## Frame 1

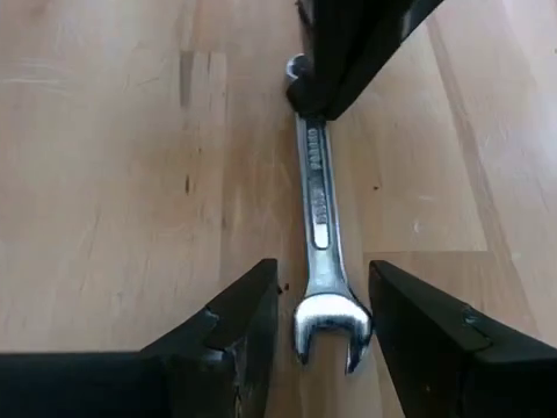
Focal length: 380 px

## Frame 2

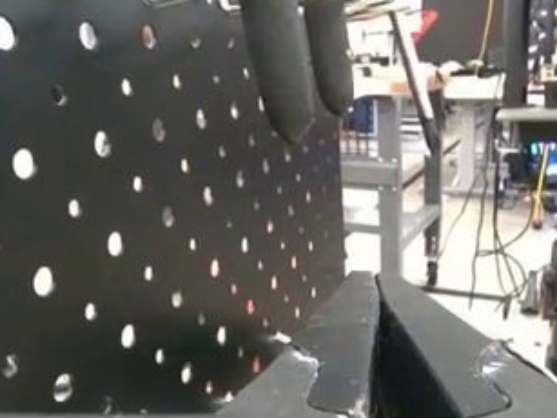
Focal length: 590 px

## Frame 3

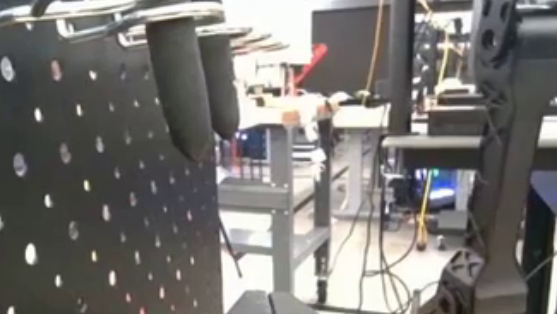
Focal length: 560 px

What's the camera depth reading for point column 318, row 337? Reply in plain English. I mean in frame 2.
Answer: Roughly 7.6cm.
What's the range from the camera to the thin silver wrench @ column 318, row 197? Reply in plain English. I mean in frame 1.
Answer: Its depth is about 12.1cm.
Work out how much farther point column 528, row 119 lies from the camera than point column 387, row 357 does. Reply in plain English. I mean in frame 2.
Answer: Just about 99.3cm.
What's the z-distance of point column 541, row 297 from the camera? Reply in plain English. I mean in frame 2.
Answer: Depth: 58.6cm.
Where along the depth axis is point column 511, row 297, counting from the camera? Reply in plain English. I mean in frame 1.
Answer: Roughly 11.8cm from the viewpoint.
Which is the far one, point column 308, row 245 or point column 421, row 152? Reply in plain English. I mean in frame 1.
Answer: The more distant is point column 421, row 152.
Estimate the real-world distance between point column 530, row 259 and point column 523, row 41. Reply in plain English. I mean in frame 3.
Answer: approx 99.1cm
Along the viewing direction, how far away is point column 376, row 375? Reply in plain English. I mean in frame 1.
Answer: Roughly 10.4cm.
